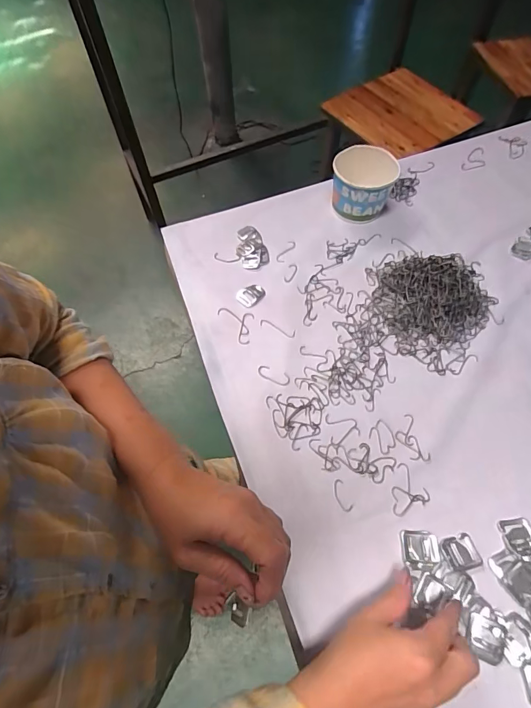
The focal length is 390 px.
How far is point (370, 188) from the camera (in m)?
0.555
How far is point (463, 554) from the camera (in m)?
0.394
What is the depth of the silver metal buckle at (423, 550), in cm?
39.3
